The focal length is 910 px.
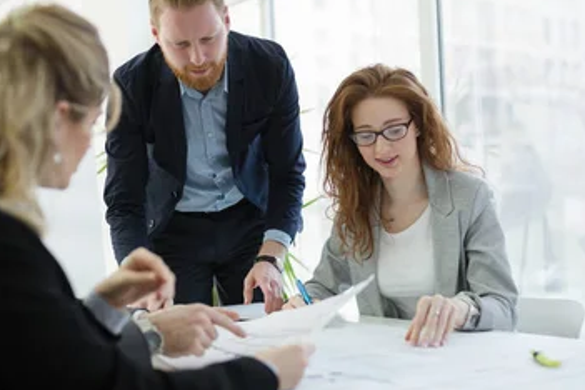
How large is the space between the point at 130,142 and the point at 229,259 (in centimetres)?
44

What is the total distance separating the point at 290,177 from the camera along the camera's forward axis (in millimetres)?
2645

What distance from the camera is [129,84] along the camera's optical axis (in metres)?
2.61

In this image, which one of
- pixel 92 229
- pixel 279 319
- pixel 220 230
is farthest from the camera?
pixel 92 229

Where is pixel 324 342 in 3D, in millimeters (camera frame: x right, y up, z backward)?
(60, -281, -1737)

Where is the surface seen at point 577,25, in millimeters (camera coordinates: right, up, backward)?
(1012, 602, -3275)

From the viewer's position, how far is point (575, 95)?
3292 mm

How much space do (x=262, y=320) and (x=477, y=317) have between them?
45 centimetres

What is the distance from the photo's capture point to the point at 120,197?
2.60 m

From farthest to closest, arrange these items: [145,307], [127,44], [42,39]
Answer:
[127,44], [145,307], [42,39]

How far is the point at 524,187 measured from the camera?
3524 millimetres

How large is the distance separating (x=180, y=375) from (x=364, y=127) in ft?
3.96

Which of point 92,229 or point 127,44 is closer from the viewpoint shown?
point 92,229

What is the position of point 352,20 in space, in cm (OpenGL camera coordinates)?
(29, 83, -435)

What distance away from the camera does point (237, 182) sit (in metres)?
2.53

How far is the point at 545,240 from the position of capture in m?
3.44

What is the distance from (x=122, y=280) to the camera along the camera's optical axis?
4.35ft

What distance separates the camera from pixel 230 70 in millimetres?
2588

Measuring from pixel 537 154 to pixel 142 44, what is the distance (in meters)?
2.86

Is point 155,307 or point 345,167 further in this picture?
point 345,167

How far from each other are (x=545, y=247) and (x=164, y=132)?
1.62m

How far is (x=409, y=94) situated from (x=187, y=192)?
717 mm

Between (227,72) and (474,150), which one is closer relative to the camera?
(227,72)
